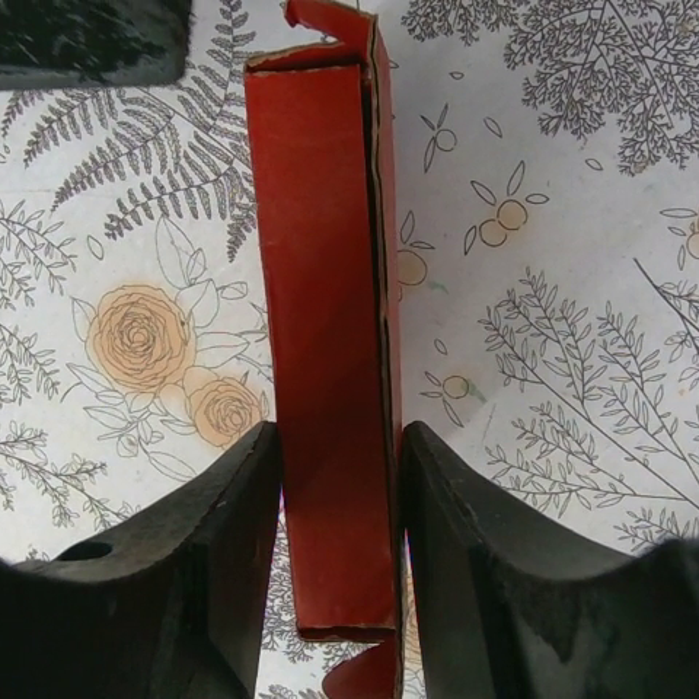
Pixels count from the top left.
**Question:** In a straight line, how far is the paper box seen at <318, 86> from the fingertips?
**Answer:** 0.076 meters

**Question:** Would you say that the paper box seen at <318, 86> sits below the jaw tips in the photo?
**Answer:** no

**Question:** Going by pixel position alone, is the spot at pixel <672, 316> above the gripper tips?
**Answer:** yes

